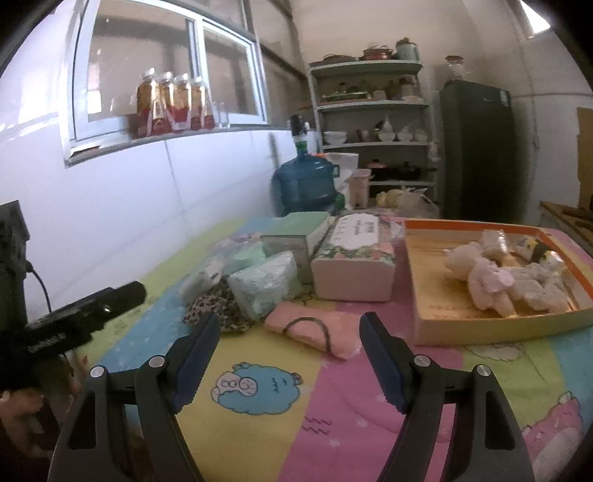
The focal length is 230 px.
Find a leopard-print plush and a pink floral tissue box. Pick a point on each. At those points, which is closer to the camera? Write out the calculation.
Leopard-print plush: pixel (219, 300), depth ≈ 24.9 cm
Pink floral tissue box: pixel (353, 266), depth ≈ 21.6 cm
Depths: 21.6 < 24.9
Closer to the camera: pink floral tissue box
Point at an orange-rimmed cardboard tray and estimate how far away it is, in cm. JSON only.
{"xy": [447, 308], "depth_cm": 19.1}
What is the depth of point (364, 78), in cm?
158.0
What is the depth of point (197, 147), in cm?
53.6
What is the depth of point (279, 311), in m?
0.22
